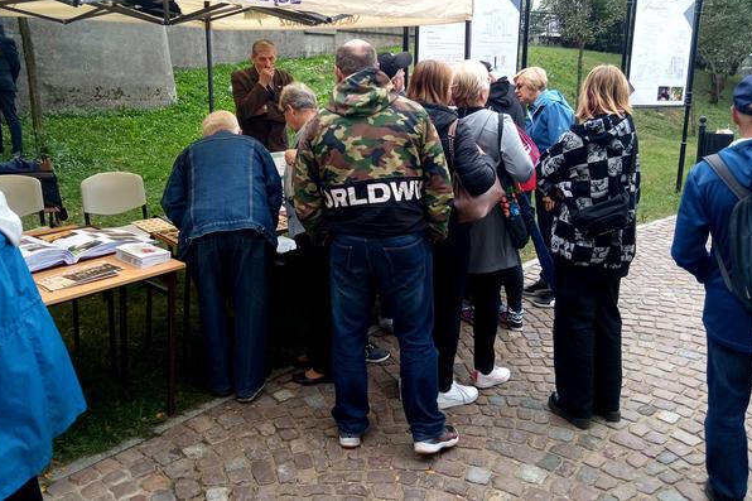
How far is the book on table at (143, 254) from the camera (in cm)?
325.0
